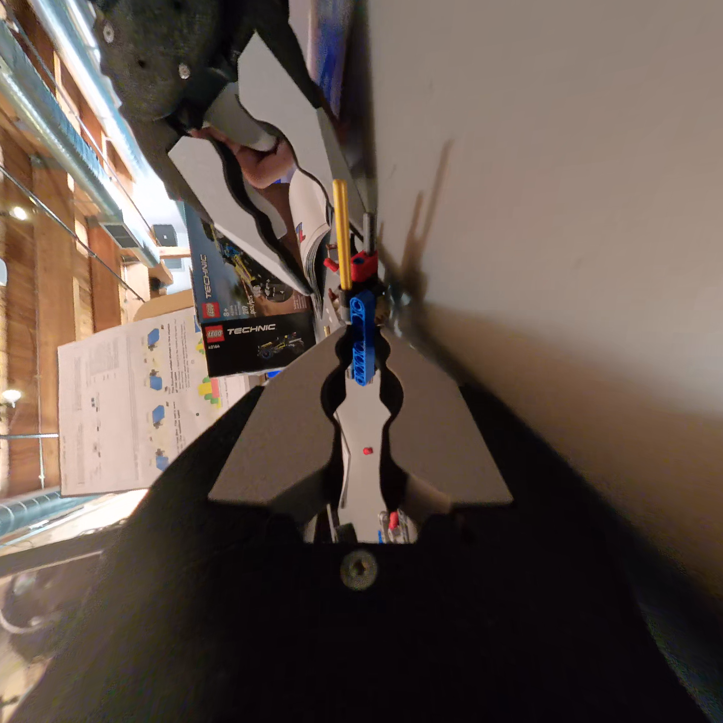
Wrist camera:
distance camera the surface at [391, 285]
Answer in a sentence.
=> It's roughly 0.154 m from the lens.
Does the surface at [157, 87] appear deeper in the image than the surface at [722, 347]? Write 1 for yes and 0 for no.
=> 1
I need to know which of the surface at [594, 469] and the surface at [21, 516] is farther from the camera. Answer in a sentence.
=> The surface at [21, 516] is deeper.
Calculate the distance from the surface at [157, 87] to the surface at [432, 487]. Tell me briefly.
=> Just about 0.215 m.
Estimate the distance between the camera and the surface at [432, 487]. Tell me briefly.
=> Approximately 0.066 m.
Is the surface at [115, 352] more than 0.34 m from where the picture was taken? Write 1 for yes and 0 for no.
=> 1
